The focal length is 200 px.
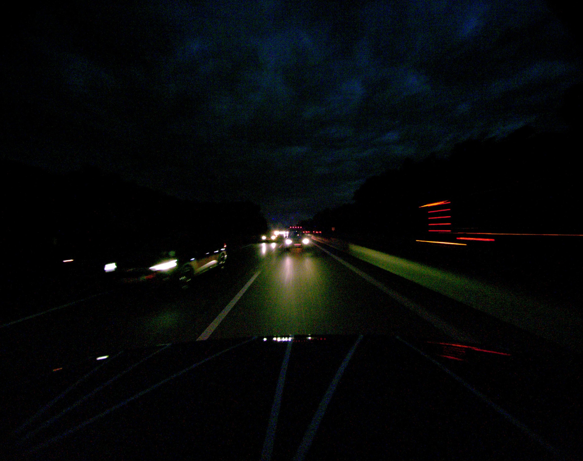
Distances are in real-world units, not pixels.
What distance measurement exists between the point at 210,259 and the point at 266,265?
3.21 meters

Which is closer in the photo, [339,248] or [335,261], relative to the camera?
[335,261]

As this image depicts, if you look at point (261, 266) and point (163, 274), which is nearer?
point (163, 274)

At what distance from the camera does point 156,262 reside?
5.21 metres

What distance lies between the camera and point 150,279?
4.91m

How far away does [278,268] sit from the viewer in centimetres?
909

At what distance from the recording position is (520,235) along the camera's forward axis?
38.6ft

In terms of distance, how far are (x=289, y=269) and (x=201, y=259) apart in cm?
365

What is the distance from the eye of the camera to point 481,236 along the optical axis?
53.6 ft

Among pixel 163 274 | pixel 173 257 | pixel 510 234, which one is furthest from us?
pixel 510 234

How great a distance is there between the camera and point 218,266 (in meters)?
7.93

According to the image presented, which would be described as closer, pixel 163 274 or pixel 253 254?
pixel 163 274

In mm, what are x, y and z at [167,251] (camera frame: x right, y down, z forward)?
(-3684, 565, 6021)

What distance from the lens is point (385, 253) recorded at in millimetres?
7794

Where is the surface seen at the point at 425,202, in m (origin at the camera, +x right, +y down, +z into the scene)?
(34.60, -7.87, 53.41)

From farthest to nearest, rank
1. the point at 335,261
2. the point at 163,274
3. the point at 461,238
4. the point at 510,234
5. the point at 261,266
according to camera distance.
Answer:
1. the point at 461,238
2. the point at 510,234
3. the point at 335,261
4. the point at 261,266
5. the point at 163,274

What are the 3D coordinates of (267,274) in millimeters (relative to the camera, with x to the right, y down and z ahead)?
(-954, 1595, 7926)

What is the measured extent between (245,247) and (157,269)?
55.4 ft

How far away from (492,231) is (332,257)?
1092 centimetres

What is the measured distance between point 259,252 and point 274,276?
29.5 feet

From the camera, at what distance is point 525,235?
11.5 metres

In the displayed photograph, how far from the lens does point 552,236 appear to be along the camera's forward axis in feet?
33.7

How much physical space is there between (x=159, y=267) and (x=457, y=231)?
2002 cm
